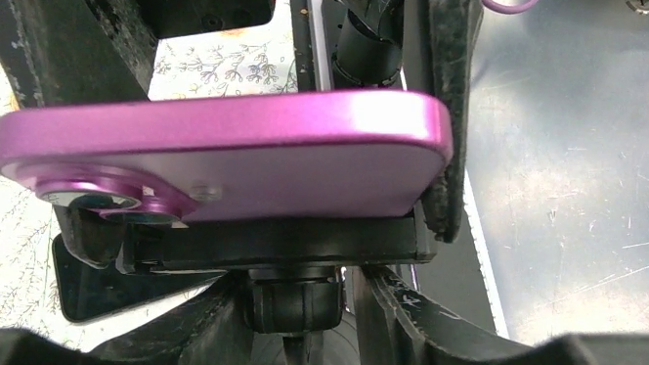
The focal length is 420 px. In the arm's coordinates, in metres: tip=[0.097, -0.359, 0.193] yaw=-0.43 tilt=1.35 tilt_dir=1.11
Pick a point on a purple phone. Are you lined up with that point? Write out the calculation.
Purple phone: at (334, 154)
Spot straight below the gripper: (280, 344)
Error right in the image ~ -0.006 m (as if seen from straight overhead; perspective puts the point's pixel right of the landing spot)
Error up in the image ~ -0.018 m (as if seen from straight overhead; perspective puts the point's pixel above the landing spot)
Image right, in the arm's axes = (cos(yaw), sin(yaw)) = (cos(-0.43), sin(-0.43)) = (0.909, -0.417)
Image up, in the arm's axes = (-sin(yaw), cos(yaw)) = (0.417, 0.909)
Move = error right * image right + error up * image up = -0.006 * (0.909, -0.417) + (-0.018) * (0.417, 0.909) = (-0.013, -0.014) m
Goal = tip + move = (0.097, -0.359) + (-0.013, -0.014) = (0.084, -0.373) m
Distance to move = sqrt((-0.013)**2 + (-0.014)**2) = 0.019 m
Lined up (within 0.02 m)? 0.019 < 0.02, so yes
